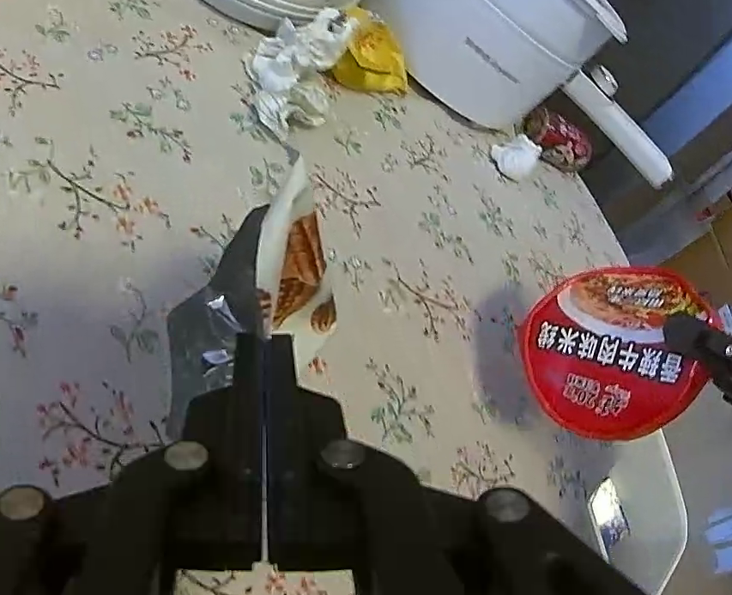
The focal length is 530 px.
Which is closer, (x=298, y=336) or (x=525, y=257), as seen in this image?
(x=298, y=336)

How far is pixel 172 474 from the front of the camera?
0.246 ft

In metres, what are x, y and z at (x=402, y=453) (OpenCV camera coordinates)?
(0.021, 0.083, 0.273)

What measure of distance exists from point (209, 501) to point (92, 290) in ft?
0.543

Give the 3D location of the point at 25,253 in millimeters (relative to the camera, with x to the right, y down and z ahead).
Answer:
(-146, -15, 193)

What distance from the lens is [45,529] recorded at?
0.195 ft

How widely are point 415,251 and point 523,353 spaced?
0.333ft

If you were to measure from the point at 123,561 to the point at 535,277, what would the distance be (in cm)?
41.8

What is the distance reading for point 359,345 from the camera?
0.289 meters

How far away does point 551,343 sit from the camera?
289 millimetres

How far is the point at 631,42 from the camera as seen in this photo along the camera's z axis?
0.627 metres

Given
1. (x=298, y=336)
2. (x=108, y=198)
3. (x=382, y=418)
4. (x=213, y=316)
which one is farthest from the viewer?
(x=382, y=418)

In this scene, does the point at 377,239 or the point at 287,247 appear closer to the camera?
the point at 287,247

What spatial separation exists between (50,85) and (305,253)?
19.9 centimetres

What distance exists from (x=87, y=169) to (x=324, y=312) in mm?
151

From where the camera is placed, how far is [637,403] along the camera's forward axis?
254 millimetres

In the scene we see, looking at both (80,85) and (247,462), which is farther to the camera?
(80,85)

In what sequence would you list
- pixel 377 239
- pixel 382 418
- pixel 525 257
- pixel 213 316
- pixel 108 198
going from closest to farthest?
pixel 213 316, pixel 108 198, pixel 382 418, pixel 377 239, pixel 525 257

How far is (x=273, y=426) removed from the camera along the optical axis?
3.68 inches

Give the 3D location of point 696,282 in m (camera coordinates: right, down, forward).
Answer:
(0.856, -0.004, 1.164)

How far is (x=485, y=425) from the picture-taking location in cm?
32.0

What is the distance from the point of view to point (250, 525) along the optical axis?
74 millimetres

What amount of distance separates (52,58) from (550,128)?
1.546ft
